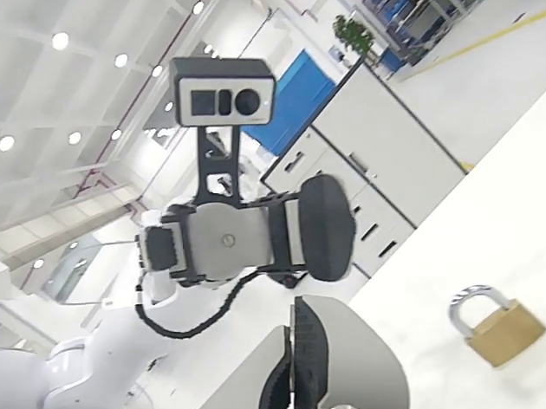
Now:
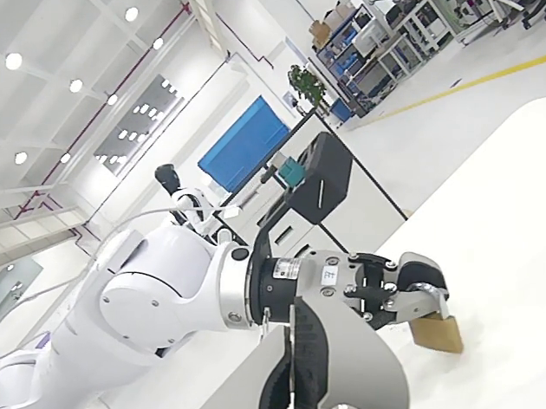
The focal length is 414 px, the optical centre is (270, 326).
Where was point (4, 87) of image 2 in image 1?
[54, 68]
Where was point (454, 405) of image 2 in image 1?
[535, 387]
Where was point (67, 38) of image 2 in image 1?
[108, 12]
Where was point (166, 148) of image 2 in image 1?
hidden
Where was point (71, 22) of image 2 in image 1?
out of view
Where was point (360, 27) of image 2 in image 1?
out of view
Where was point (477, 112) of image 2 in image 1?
out of view
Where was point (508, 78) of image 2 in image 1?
out of view
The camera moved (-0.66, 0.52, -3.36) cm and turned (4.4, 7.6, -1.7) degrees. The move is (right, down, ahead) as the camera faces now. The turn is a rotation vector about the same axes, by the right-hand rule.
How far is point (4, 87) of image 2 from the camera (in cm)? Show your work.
Same point in image 1: (54, 68)
Lens distortion: too large to triangulate
Estimated depth: about 429.8 cm
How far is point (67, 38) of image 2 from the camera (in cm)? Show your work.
Same point in image 1: (108, 12)
Lens distortion: too large to triangulate
Estimated depth: about 454.8 cm
